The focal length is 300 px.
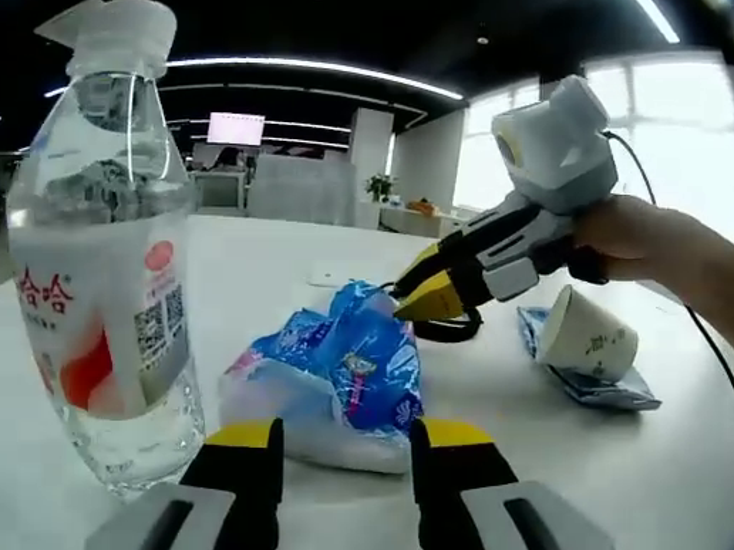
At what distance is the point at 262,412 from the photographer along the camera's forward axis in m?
0.122

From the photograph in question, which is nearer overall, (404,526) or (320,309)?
(404,526)

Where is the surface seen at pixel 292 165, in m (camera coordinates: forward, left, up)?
(1.252, 0.329, 0.490)

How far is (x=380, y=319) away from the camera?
0.206 m

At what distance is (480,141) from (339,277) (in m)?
4.532

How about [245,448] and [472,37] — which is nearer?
[245,448]

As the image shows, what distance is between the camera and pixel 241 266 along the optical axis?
40.4 centimetres

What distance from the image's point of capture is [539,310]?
0.354m

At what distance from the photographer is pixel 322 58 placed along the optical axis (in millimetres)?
3467

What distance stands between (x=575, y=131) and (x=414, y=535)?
0.209 metres

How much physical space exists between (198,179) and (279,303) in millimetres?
2447

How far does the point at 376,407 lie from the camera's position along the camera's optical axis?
5.29 inches

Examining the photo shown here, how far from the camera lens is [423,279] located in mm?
240

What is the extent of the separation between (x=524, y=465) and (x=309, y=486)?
121 mm

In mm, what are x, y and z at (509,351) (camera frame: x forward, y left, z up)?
(273, -146, -77)

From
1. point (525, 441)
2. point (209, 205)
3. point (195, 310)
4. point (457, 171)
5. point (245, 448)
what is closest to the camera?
point (245, 448)

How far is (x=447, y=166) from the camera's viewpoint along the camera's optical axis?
493.6cm

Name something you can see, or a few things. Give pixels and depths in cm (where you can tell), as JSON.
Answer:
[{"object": "crumpled blue tissue pack", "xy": [339, 381]}, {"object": "flat blue packet", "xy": [609, 388]}, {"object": "white table", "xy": [701, 488]}, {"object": "paper cup", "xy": [585, 336], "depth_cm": 18.9}, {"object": "clear water bottle", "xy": [104, 246]}]
